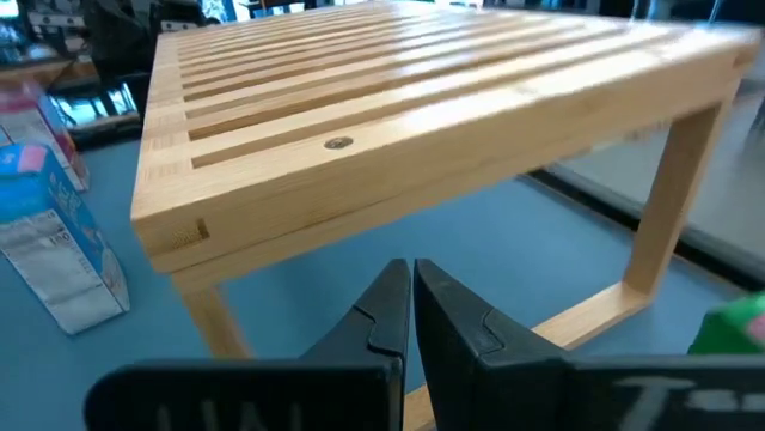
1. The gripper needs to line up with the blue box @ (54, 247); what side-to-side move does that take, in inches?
8.9 inches left
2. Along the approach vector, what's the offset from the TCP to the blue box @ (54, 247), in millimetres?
132 millimetres
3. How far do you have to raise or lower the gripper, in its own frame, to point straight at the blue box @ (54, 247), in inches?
2.2 inches down
